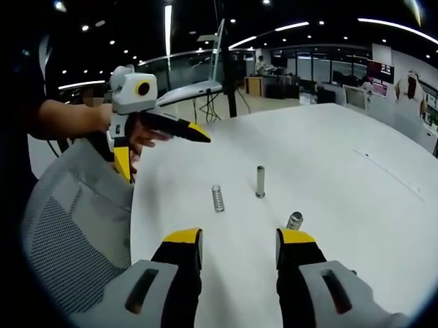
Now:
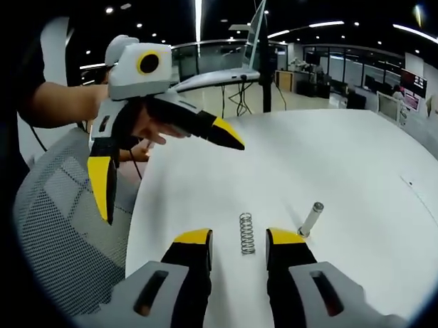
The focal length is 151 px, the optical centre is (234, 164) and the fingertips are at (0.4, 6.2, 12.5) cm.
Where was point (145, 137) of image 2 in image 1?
[139, 143]
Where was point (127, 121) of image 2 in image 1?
[128, 130]
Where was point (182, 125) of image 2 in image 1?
[167, 130]
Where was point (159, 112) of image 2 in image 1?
[150, 122]
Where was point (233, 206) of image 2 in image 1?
[213, 199]
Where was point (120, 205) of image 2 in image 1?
[117, 205]
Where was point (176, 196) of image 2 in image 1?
[167, 192]
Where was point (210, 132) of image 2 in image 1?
[187, 134]
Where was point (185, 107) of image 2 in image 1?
[168, 117]
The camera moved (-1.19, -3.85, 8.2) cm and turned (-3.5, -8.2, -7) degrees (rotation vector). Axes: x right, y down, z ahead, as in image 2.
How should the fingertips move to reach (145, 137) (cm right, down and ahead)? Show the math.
Match in image 1: (139, 143)
Lens distortion: too large to triangulate
Estimated depth ≈ 20.0 cm
Right of the camera ≈ -13.5 cm
Down from the camera ≈ -4.1 cm
Offset = (right, down, depth) − fingertips = (-13.5, -4.1, 20.0) − (0.4, 6.2, 12.5) = (-13.9, -10.3, 7.5) cm
Between the fingers? no
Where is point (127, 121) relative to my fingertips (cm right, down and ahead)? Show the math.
Match in image 1: (128, 130)
Lens distortion: too large to triangulate
Estimated depth ≈ 14.2 cm
Right of the camera ≈ -12.8 cm
Down from the camera ≈ -5.1 cm
Offset = (right, down, depth) − fingertips = (-12.8, -5.1, 14.2) − (0.4, 6.2, 12.5) = (-13.2, -11.3, 1.7) cm
Between the fingers? no
